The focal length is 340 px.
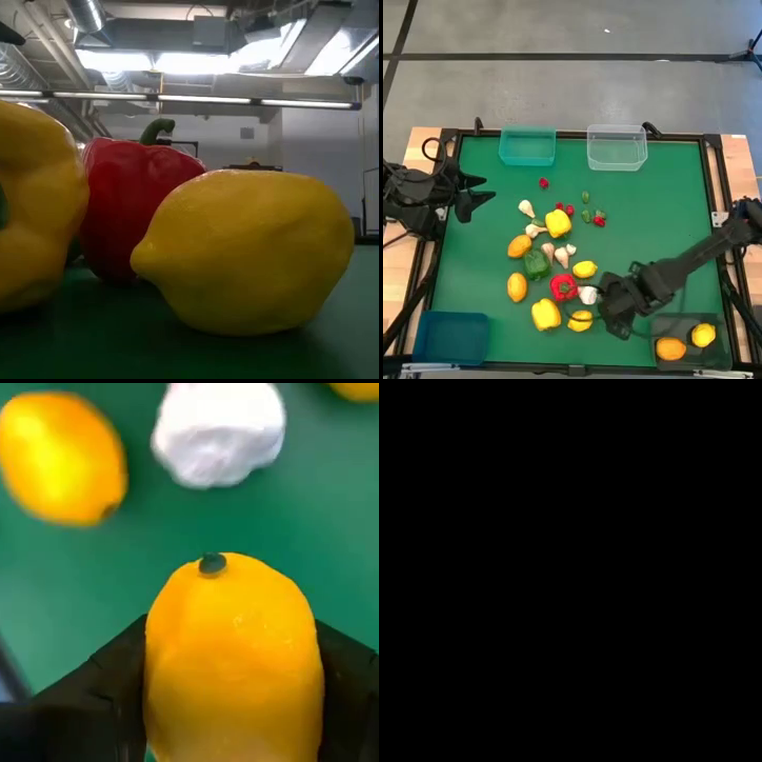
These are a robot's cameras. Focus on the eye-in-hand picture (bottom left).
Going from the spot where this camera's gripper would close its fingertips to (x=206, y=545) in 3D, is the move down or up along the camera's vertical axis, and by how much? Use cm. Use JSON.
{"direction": "up", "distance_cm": 3.3}

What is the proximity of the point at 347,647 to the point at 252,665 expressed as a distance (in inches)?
0.95

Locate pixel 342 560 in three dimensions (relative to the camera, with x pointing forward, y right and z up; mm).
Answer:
(182, 80, 6)

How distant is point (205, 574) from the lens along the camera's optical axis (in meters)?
0.086

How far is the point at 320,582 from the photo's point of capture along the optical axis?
0.186 metres

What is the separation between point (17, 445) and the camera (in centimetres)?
14.3

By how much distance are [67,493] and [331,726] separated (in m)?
0.128

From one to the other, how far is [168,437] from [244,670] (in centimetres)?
10.5

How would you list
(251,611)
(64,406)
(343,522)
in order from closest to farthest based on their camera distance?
(251,611) < (64,406) < (343,522)

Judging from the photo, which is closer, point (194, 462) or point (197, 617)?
point (197, 617)

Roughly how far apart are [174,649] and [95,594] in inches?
5.58

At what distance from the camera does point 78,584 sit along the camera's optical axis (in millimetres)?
206

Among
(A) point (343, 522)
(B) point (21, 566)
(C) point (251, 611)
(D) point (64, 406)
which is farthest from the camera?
(B) point (21, 566)

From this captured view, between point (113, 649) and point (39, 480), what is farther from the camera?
point (39, 480)

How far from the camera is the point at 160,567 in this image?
0.645 ft

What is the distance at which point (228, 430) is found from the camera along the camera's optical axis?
129mm

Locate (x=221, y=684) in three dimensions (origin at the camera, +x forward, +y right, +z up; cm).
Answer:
(7.1, 0.7, -2.3)

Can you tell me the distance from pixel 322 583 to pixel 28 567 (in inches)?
6.80

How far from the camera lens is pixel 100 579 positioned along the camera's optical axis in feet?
0.667

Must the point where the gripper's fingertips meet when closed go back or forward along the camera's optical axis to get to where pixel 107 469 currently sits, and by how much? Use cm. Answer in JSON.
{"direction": "forward", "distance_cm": 4.0}

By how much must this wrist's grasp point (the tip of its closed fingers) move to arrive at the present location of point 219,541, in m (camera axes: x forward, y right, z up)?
(0.078, 0.009, 0.035)

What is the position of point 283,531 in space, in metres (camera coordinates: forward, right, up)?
(0.182, 0.050, 0.022)

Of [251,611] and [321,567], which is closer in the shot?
[251,611]

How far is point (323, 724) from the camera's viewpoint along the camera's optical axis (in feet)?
0.252

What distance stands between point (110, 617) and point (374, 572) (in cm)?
15.0

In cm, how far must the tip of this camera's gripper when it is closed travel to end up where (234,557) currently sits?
2.9

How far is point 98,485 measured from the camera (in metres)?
0.148
